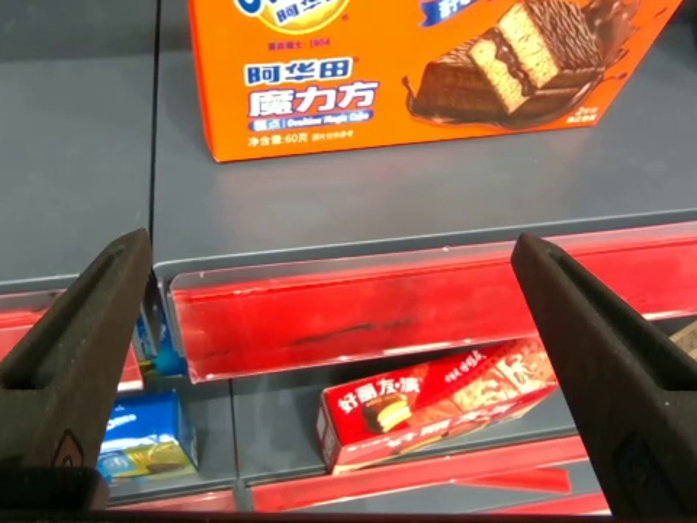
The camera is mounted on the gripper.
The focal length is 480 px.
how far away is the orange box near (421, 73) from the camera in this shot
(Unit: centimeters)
19.0
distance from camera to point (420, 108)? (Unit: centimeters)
20.5
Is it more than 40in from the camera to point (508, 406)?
no
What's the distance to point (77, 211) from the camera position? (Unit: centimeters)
18.0
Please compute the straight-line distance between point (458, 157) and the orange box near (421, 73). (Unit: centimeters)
4.5
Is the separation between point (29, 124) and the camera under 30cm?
yes
